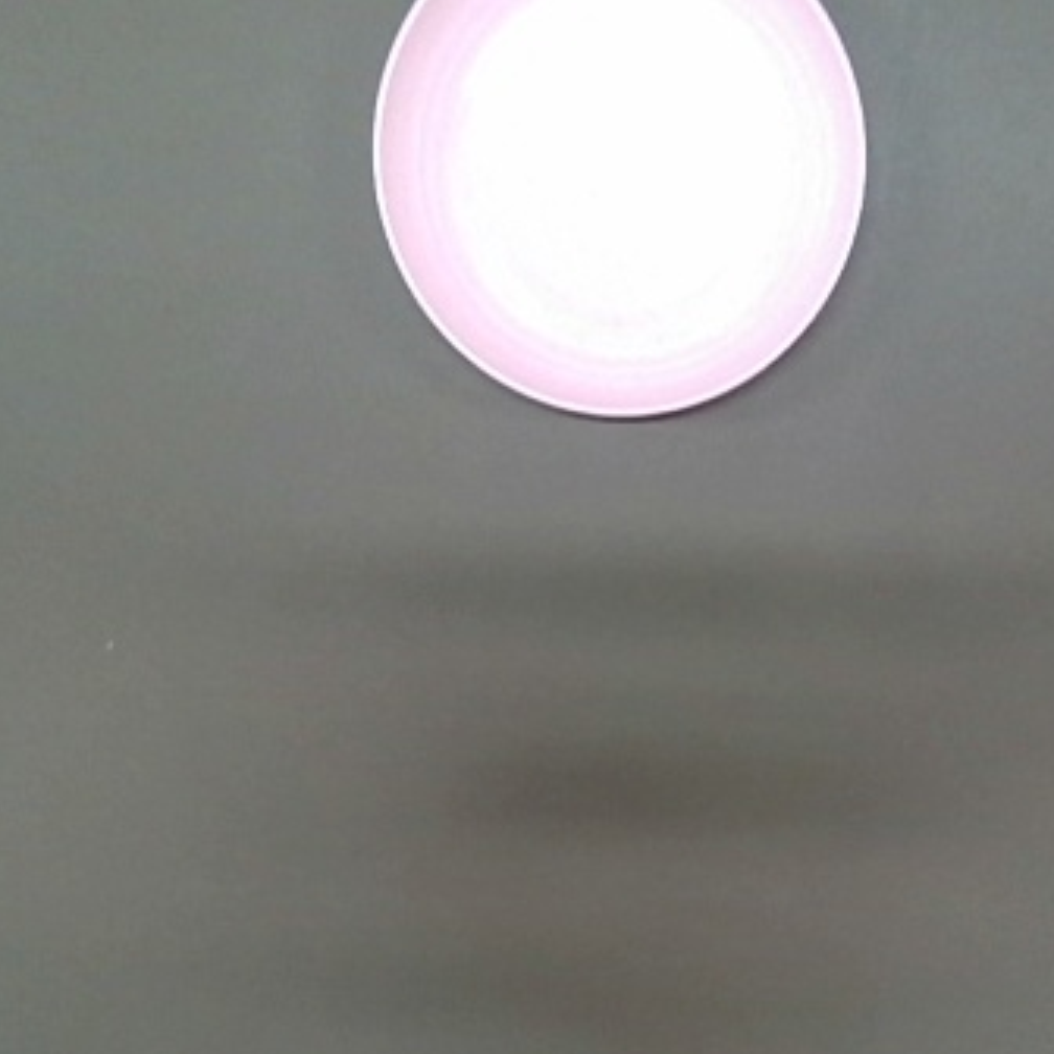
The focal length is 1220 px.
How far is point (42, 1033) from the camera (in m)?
0.628
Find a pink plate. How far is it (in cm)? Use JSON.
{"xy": [619, 98], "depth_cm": 48.9}
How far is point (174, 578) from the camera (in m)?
0.559
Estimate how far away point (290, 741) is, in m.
0.579
